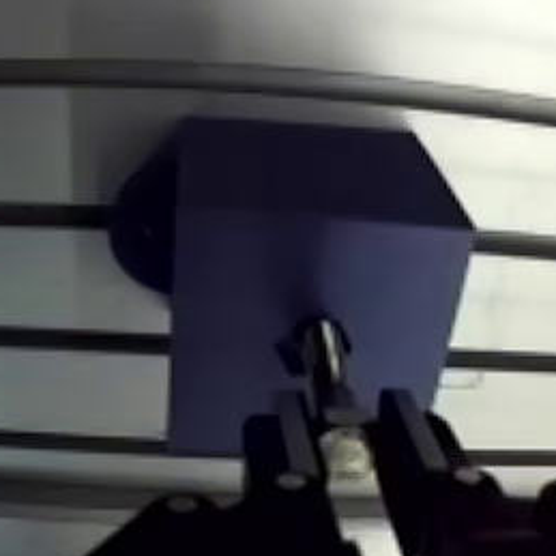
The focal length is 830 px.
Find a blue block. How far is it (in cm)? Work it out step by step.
Position in the image: (312, 286)
Endpoints: (164, 298), (470, 222)
Span in the image = sqrt((470 - 164)^2 + (298 - 222)^2) = 315 px
Actual span ≈ 7.9 cm
Distance from the camera = focal length * actual span / span in the image = 830 * 7.9 / 315 = 20.8 cm
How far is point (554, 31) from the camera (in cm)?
22.8
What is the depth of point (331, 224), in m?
0.194
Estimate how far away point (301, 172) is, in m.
0.216
